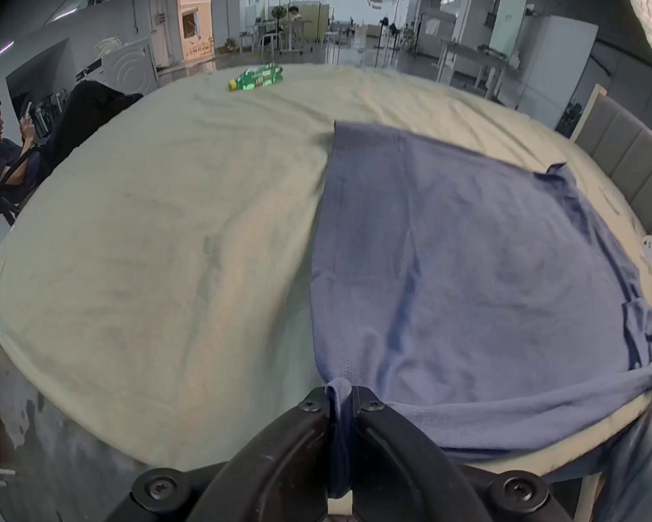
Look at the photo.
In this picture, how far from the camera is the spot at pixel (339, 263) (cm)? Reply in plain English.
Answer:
Estimated at 19.9 cm.
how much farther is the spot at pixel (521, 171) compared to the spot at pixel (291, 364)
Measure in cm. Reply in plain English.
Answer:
18.7 cm.
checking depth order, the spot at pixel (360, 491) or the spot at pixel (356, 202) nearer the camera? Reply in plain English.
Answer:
The spot at pixel (360, 491) sits closer.
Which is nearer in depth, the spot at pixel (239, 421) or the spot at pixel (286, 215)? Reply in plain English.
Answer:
The spot at pixel (239, 421) sits closer.
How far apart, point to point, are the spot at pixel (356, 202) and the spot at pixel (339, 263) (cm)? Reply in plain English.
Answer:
roughly 7.7 cm
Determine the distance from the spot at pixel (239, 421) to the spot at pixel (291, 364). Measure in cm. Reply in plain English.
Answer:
Roughly 5.4 cm.
